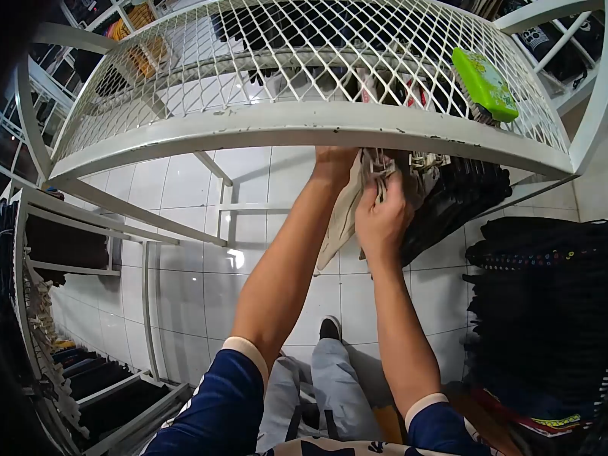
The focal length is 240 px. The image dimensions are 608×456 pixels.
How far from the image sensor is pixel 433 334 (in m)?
1.157

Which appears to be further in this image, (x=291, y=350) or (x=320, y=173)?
(x=291, y=350)

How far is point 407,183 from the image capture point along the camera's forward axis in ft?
1.295

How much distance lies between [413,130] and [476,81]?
0.098m

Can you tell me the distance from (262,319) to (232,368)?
78mm

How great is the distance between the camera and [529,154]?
170mm

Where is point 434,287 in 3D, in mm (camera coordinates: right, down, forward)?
(734, 349, 1160)

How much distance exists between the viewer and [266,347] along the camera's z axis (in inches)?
10.71

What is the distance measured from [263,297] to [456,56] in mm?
379

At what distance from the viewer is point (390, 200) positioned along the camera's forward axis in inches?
11.51

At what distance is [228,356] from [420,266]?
120.1 cm

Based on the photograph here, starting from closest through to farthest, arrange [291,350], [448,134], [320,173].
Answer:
[448,134] → [320,173] → [291,350]

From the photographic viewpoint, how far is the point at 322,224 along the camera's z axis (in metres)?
0.309

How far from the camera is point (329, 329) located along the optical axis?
116.2 cm

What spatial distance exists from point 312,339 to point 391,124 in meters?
1.161

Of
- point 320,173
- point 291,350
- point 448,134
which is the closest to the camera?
point 448,134

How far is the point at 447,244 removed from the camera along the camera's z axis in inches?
46.83

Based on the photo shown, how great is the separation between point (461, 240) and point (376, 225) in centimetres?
123.5

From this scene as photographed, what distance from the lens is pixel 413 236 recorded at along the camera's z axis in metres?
0.463

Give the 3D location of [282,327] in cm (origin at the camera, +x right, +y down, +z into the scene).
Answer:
(-3.2, 13.4, 29.5)

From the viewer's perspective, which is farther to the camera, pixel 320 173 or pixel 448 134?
pixel 320 173

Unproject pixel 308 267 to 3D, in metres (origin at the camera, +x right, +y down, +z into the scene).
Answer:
(0.005, 0.053, 0.309)
